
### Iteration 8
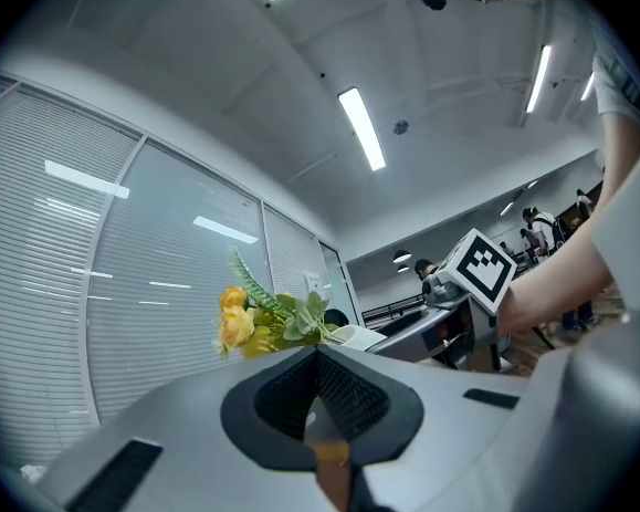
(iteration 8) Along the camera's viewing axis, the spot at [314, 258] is 2.12 m out.

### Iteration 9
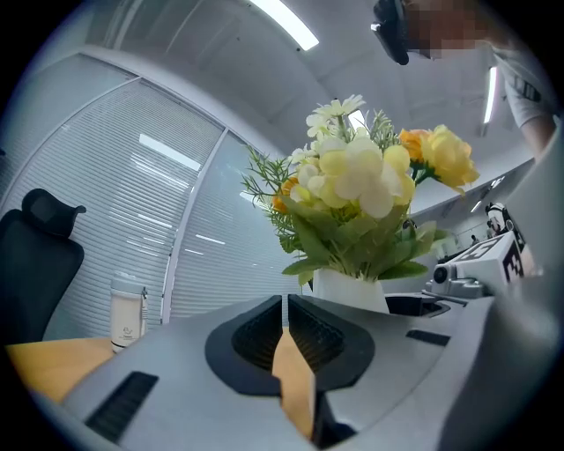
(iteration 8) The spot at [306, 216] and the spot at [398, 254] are 3.01 m apart.
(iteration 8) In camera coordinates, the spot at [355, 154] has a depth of 2.66 m.
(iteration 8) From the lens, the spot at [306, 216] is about 2.48 m away.
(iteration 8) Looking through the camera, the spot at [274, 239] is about 1.50 m away.
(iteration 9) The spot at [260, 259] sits 0.96 m from the camera.
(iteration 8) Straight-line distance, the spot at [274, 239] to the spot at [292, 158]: 1.72 m.
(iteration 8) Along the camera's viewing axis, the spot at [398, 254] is 4.31 m out.
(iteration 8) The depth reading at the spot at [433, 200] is 2.76 m.
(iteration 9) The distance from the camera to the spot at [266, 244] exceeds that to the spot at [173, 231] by 0.50 m.
